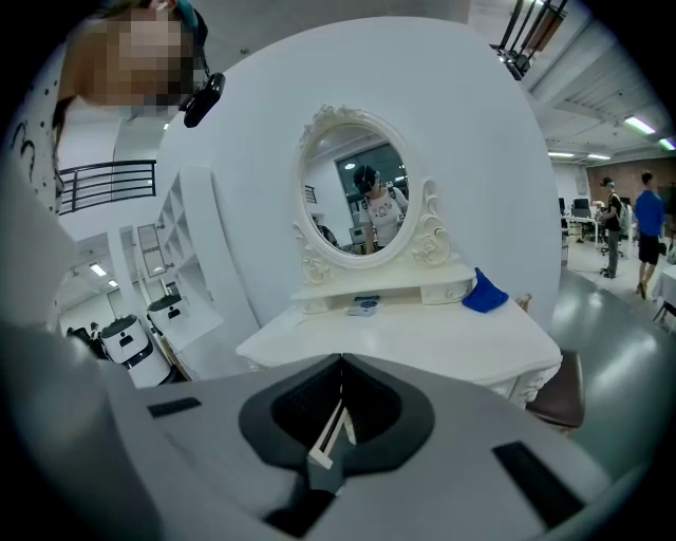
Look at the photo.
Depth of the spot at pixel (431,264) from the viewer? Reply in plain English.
The depth of the spot at pixel (431,264) is 55.1 cm.
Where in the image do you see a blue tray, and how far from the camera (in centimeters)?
The camera can't see the blue tray from here.
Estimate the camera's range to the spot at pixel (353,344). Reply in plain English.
From where the picture was taken, the spot at pixel (353,344) is about 43.2 cm away.
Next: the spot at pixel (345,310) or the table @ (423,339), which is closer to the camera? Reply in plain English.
Of the spot at pixel (345,310) and the table @ (423,339), the one in front from the camera's view is the table @ (423,339).
